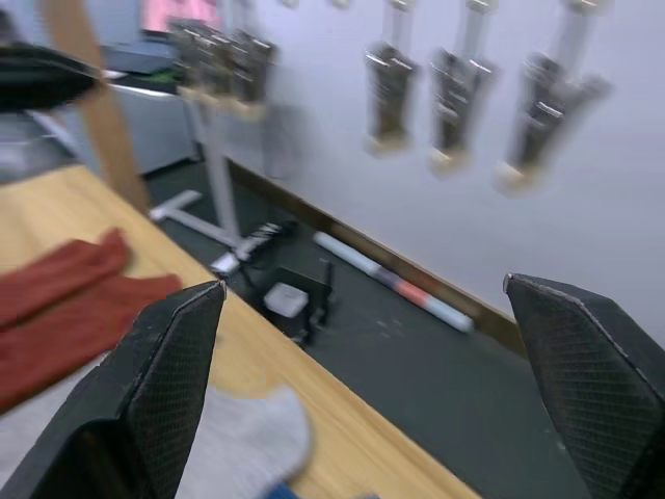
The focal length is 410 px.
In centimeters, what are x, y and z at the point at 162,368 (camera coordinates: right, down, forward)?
(-2.9, 2.0, 6.8)

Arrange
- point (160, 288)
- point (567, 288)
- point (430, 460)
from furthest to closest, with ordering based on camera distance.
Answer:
point (160, 288) → point (430, 460) → point (567, 288)

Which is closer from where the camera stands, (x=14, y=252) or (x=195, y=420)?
(x=195, y=420)

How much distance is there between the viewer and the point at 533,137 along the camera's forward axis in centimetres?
19.0

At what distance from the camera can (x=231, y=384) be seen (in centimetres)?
32.6

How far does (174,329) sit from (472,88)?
177 millimetres

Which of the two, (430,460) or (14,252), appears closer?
(430,460)

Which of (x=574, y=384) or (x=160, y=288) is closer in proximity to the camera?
(x=574, y=384)

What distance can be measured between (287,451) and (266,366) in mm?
75

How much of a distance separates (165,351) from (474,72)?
184 millimetres

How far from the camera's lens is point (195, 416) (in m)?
0.084

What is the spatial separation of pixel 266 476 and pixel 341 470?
1.99 inches

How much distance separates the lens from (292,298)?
1237 mm

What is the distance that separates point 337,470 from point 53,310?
29.7 centimetres

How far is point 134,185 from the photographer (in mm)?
580

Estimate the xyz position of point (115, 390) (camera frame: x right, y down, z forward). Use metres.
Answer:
(-0.032, 0.021, 0.060)

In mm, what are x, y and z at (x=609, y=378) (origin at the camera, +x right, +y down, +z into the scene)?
(46, 22, 67)

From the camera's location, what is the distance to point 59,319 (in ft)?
1.164

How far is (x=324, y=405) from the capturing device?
31.4 cm

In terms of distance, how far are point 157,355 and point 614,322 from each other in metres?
0.079

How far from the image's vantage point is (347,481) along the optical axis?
0.271 meters

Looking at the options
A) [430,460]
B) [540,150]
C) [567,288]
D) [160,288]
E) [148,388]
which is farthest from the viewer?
[160,288]

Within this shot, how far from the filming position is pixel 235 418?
0.302 meters
